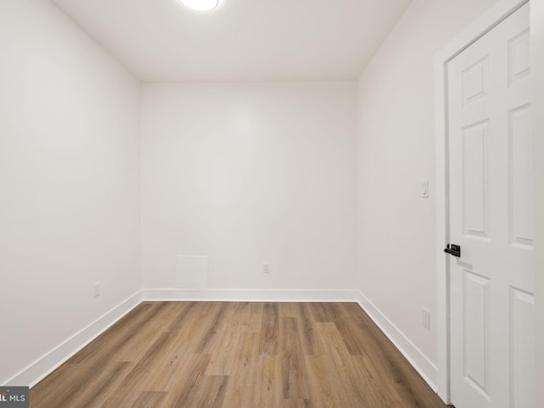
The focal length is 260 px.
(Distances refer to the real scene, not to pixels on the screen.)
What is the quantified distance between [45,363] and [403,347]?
263cm

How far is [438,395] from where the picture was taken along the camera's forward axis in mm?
1620

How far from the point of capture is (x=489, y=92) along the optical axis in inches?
50.5

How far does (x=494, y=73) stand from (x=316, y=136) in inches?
80.4

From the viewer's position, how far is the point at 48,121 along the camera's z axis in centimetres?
186

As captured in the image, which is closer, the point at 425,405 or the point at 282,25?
the point at 425,405

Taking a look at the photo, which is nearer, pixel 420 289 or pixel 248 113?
pixel 420 289

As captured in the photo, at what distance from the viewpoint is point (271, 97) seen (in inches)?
126

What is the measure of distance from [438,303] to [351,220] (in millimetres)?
1640

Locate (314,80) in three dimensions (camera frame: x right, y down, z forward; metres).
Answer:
(0.52, -1.52, 3.20)

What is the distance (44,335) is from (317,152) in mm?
3016

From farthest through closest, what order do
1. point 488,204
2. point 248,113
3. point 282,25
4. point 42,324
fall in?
1. point 248,113
2. point 282,25
3. point 42,324
4. point 488,204

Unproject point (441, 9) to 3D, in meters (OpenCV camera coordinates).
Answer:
(1.05, -1.21, 1.63)

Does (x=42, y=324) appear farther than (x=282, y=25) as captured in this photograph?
No

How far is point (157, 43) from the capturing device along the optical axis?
2444 millimetres

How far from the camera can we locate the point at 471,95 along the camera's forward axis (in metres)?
1.40

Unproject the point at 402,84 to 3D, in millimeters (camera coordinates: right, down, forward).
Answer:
(1058, -965, 2112)

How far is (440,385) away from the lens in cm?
160

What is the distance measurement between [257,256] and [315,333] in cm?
116

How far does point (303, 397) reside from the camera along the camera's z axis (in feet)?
5.21

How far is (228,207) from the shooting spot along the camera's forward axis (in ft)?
10.6

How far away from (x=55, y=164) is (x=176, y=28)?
148cm

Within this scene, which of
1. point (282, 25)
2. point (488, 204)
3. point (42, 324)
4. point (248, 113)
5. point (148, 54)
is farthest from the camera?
point (248, 113)
